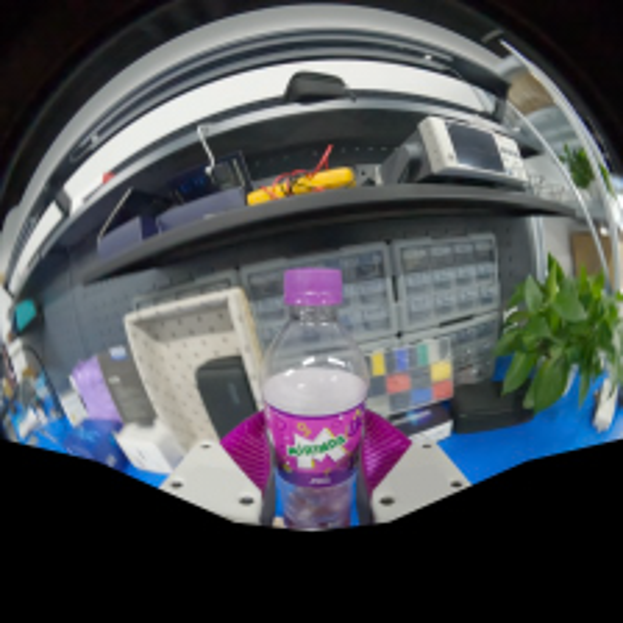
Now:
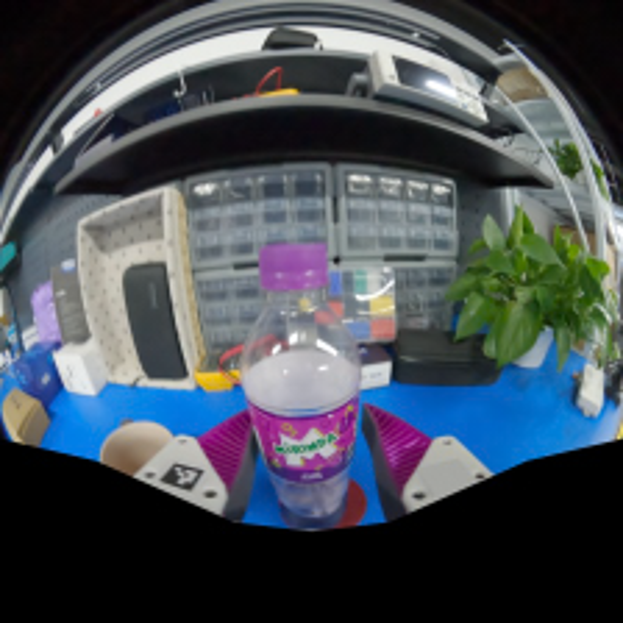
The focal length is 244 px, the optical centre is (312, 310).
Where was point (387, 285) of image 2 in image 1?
[446, 353]
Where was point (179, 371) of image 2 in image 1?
hidden
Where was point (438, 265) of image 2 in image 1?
[484, 320]
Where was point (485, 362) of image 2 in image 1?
[524, 412]
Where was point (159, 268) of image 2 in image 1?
[237, 369]
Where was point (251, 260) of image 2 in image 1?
hidden
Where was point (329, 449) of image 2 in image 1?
moved
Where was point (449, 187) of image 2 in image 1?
[490, 242]
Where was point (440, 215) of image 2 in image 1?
[484, 273]
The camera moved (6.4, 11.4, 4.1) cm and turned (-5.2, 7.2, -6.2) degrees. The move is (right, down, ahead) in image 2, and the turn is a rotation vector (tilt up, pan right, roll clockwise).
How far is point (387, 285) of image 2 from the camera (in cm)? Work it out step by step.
Same point in image 1: (446, 353)
Lens distortion: too large to triangulate
Depth ≈ 41.9 cm
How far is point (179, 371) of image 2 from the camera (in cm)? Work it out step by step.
Same point in image 1: hidden, so can't triangulate
Depth ≈ 38.2 cm
